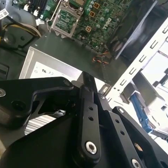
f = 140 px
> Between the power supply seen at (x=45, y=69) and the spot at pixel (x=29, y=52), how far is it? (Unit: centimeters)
My estimate is 3.4 cm.
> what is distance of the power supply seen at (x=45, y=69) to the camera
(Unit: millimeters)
Roughly 217 mm from the viewpoint.
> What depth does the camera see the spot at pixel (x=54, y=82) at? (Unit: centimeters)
Looks like 10.4 cm.
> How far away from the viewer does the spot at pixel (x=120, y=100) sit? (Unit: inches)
11.9 in or so.
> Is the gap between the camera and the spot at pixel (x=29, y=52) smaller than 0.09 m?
No
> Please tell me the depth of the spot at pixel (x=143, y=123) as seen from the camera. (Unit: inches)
It's about 12.0 in away.
